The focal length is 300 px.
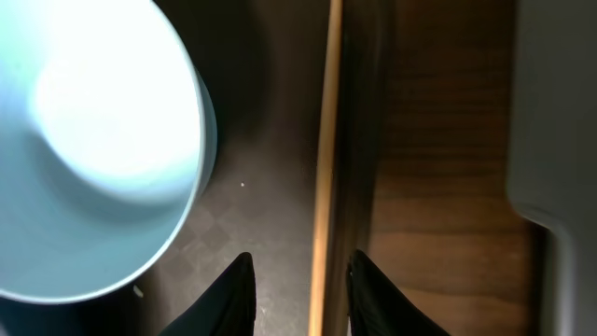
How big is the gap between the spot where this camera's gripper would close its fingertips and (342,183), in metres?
0.06

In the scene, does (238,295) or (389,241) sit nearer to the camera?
(238,295)

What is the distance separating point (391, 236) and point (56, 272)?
0.14 metres

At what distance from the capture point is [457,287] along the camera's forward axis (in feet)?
0.47

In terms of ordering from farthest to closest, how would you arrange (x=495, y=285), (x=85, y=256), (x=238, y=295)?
(x=495, y=285) > (x=85, y=256) > (x=238, y=295)

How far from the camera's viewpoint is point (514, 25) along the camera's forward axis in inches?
5.22

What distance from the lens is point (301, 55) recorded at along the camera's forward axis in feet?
0.46

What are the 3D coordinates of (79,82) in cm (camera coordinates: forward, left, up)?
(14.4, 10.4, 4.0)

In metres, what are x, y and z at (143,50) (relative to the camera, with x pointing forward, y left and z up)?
(0.136, 0.069, 0.052)

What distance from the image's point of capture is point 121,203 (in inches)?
5.80

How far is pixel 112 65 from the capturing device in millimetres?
141

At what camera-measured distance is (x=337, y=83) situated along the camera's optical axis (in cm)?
14.0

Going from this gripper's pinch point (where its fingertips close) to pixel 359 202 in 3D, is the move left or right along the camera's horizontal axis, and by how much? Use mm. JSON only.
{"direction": "right", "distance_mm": 31}

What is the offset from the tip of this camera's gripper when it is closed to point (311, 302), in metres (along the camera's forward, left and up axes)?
(0.053, -0.008, -0.032)

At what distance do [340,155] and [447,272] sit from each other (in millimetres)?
75

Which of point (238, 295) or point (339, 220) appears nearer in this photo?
point (238, 295)

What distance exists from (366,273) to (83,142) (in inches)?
5.78

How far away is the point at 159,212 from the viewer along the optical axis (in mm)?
142

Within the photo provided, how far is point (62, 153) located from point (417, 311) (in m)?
0.17

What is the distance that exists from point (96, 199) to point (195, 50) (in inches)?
3.43

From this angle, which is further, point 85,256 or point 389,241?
point 389,241

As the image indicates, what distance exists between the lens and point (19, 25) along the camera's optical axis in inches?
5.24

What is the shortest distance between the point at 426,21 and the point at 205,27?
0.334 feet

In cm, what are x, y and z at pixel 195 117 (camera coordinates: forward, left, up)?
(14.3, 4.8, 2.3)

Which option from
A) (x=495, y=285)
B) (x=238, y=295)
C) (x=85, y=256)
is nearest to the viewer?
(x=238, y=295)

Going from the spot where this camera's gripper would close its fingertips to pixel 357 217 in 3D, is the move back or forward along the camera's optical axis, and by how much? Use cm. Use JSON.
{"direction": "forward", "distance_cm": 5.0}

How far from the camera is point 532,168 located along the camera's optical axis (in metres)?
0.14
